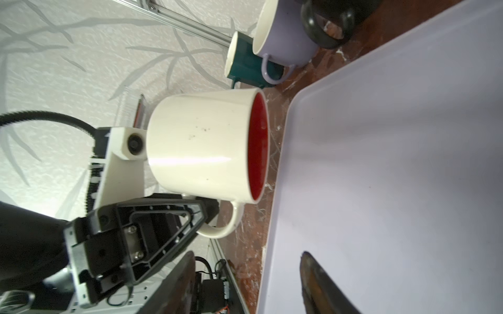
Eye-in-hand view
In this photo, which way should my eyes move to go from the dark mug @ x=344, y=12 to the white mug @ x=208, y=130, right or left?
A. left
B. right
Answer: A
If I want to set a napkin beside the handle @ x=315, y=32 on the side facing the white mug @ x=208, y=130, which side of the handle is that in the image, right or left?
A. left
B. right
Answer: A
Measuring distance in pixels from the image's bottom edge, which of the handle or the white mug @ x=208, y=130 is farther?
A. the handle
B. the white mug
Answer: A
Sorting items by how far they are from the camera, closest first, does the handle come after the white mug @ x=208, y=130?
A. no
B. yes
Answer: B
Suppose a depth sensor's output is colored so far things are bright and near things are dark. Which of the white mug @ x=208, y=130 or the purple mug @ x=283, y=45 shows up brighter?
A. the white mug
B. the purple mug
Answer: B
